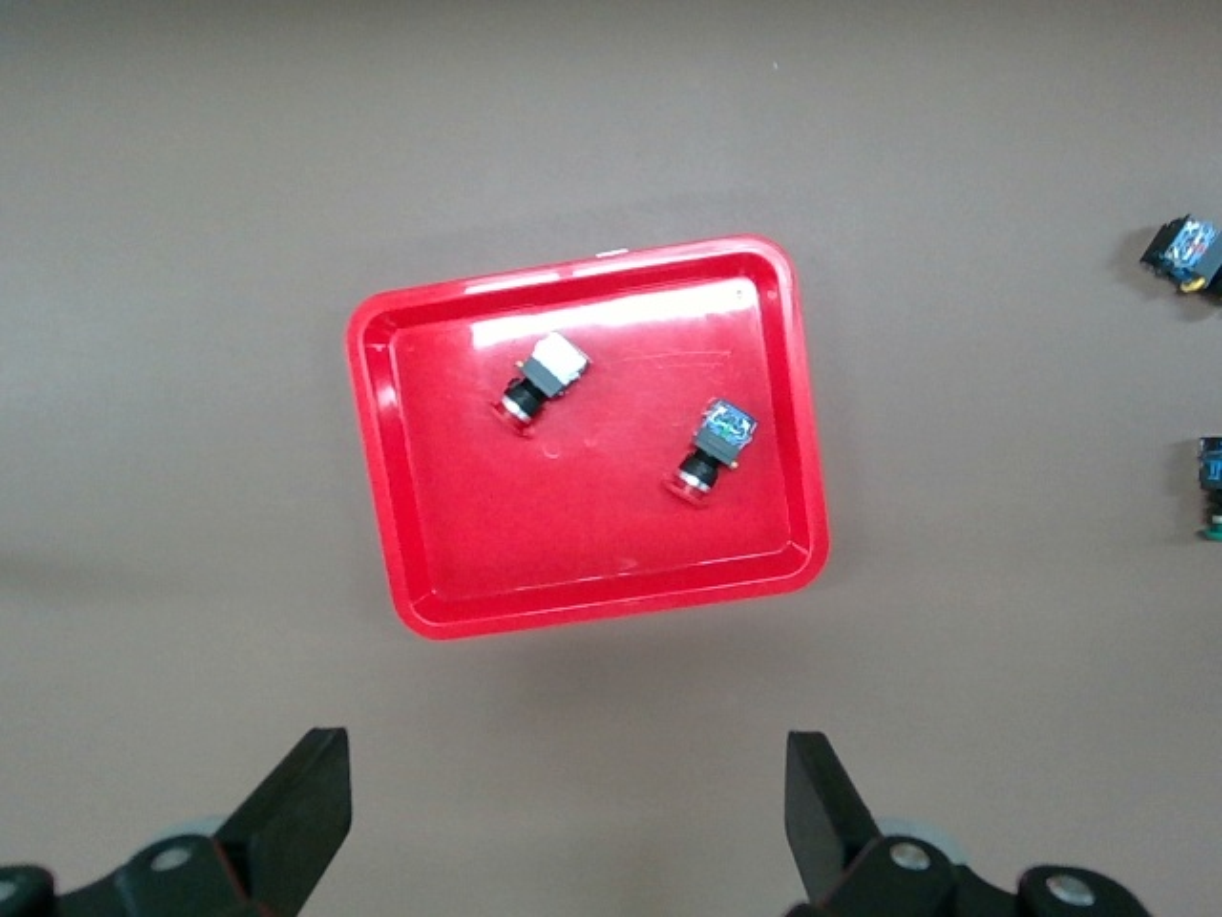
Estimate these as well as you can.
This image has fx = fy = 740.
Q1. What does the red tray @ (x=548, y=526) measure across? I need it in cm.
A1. 33.0 centimetres

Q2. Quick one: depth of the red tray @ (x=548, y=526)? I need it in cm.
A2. 57.9 centimetres

